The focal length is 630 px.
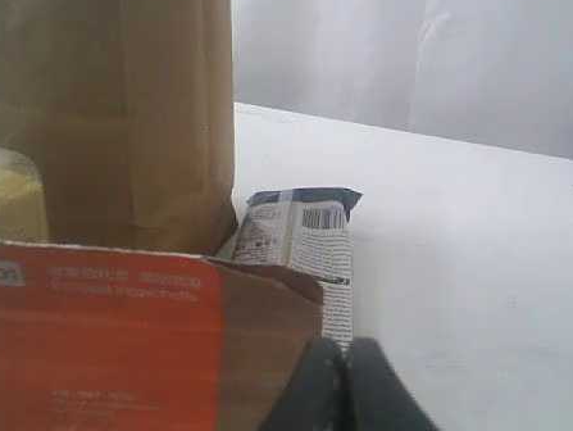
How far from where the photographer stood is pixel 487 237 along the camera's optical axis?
54.4 cm

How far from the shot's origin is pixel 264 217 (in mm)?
480

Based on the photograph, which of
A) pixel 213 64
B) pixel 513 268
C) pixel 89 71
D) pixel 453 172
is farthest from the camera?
pixel 453 172

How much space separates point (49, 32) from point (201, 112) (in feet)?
0.33

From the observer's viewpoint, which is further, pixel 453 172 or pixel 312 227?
pixel 453 172

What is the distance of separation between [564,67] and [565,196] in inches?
8.41

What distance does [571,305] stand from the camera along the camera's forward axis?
1.522ft

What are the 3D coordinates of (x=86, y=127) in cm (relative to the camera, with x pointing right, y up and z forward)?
(-10.2, 4.5, 33.4)

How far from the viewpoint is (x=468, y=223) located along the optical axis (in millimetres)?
561

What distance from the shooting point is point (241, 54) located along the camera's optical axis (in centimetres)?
82.6

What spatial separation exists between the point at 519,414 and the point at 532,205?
0.967 feet

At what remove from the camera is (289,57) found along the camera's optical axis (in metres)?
0.82

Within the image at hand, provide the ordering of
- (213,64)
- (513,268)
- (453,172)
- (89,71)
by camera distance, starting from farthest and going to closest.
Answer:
(453,172) → (513,268) → (213,64) → (89,71)

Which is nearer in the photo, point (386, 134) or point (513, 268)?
point (513, 268)

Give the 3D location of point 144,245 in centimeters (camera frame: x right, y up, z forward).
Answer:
(-8.4, -1.8, 38.3)

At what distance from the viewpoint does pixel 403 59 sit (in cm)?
79.4

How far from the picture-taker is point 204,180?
0.42 m

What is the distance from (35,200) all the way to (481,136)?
2.100ft

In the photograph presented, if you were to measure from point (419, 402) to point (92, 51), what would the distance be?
26.0 centimetres

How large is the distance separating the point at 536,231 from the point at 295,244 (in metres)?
0.25

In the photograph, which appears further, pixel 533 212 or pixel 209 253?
pixel 533 212

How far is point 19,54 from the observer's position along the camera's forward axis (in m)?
0.32

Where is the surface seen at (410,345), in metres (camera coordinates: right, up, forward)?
(0.081, -0.085, 0.409)
